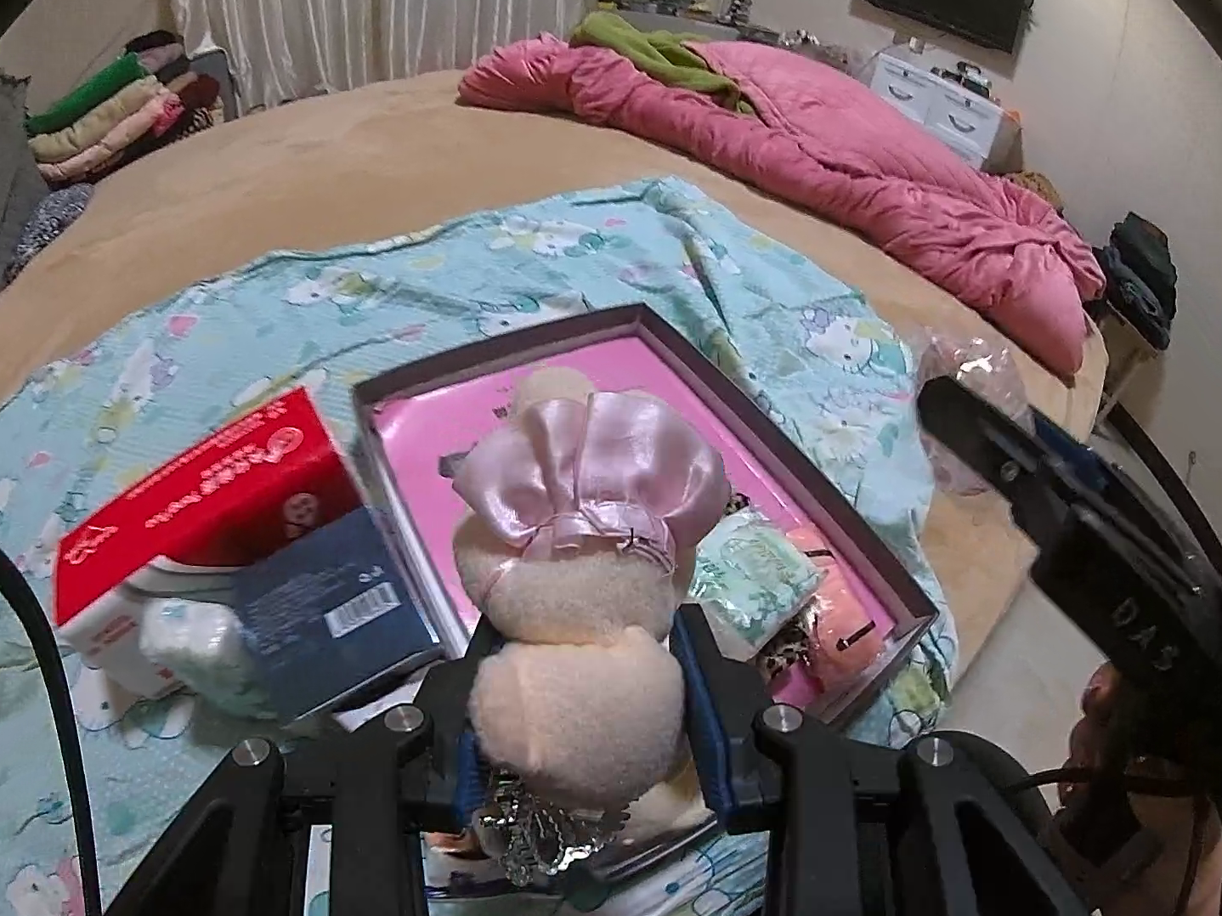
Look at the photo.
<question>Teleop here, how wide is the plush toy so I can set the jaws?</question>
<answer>About 47 mm across.</answer>
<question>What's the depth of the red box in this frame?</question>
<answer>Around 193 mm.</answer>
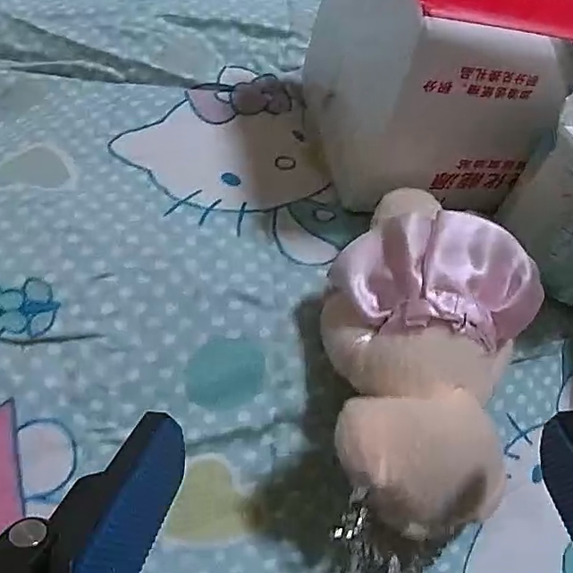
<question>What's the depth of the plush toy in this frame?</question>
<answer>Around 145 mm.</answer>
